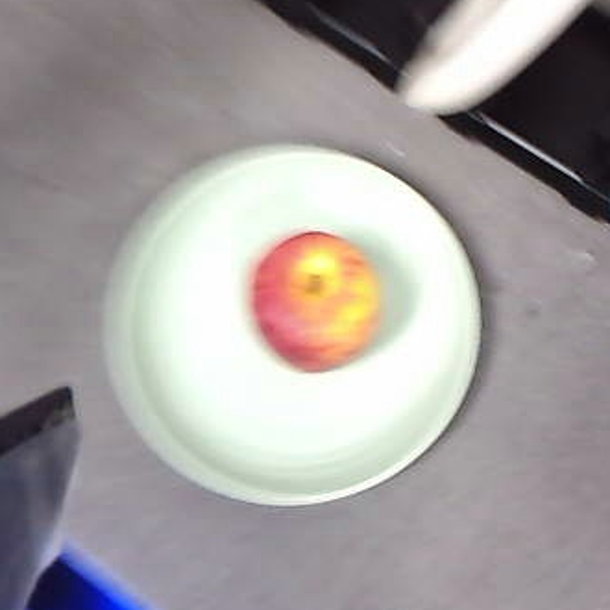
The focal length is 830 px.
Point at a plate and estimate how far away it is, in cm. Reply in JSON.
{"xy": [183, 346], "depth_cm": 46.9}
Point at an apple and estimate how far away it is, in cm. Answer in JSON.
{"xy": [315, 300], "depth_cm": 41.2}
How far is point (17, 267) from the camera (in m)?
0.494
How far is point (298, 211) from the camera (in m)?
0.498
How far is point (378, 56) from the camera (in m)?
0.505
